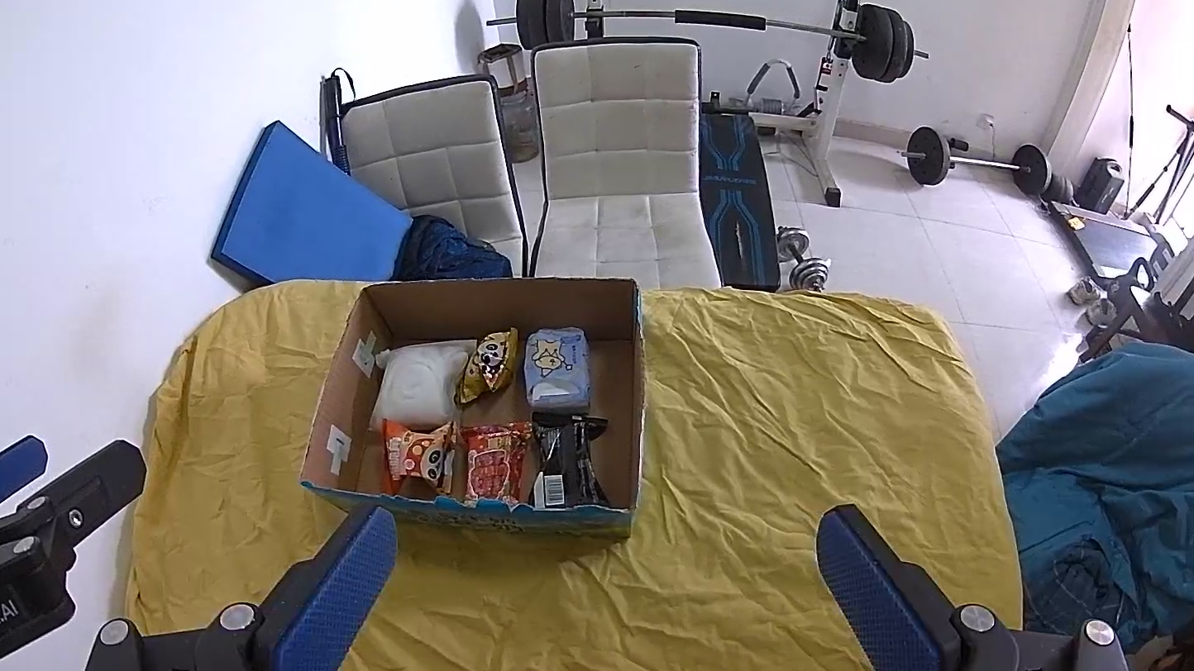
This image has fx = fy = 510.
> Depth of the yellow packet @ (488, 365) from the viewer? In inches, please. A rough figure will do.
The depth is 23 inches.
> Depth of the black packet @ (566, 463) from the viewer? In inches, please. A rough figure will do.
The depth is 21 inches.
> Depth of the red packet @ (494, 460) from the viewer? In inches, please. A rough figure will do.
The depth is 21 inches.
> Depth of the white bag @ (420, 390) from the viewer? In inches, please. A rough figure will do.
The depth is 21 inches.
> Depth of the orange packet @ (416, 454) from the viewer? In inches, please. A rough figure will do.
The depth is 20 inches.
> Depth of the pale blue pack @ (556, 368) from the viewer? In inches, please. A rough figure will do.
The depth is 22 inches.
